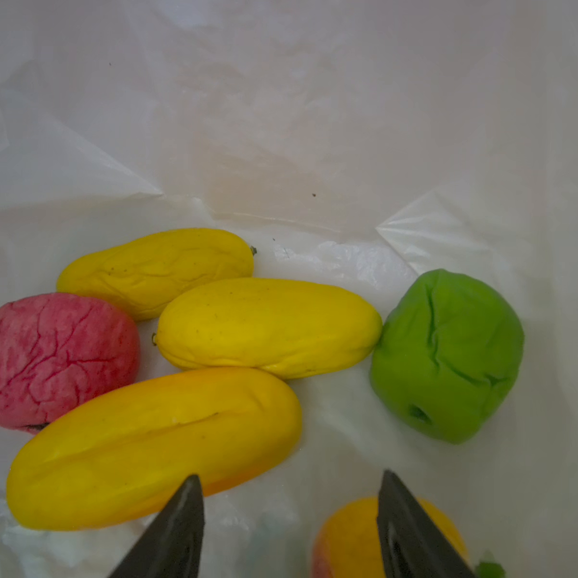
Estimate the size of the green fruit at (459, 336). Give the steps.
True size ≈ 7.7 cm
Opposite edges: (403, 421), (492, 288)
Apparent size = √((492 − 403)² + (421 − 288)²) = 160 px
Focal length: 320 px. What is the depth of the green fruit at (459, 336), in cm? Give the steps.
Distance = focal length × true size ÷ apparent size = 320 × 7.7 ÷ 160 = 15.4 cm
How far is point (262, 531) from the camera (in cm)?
15.2
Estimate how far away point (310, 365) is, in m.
0.166
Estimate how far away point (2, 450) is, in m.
0.171
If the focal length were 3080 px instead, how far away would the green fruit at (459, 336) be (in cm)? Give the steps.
Distance = focal length × true size ÷ apparent size = 3080 × 7.7 ÷ 160 = 148.2 cm
